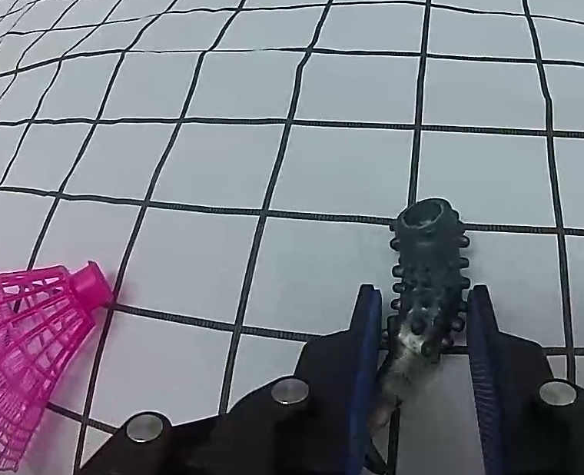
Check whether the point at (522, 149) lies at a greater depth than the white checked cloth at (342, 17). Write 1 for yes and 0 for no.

0

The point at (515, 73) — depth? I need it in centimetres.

15.9 cm

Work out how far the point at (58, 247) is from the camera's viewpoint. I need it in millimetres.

166 mm

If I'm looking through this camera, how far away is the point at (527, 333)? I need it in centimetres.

11.4 cm

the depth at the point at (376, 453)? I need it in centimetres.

11.0 cm

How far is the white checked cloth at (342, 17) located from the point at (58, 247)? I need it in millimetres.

154 mm

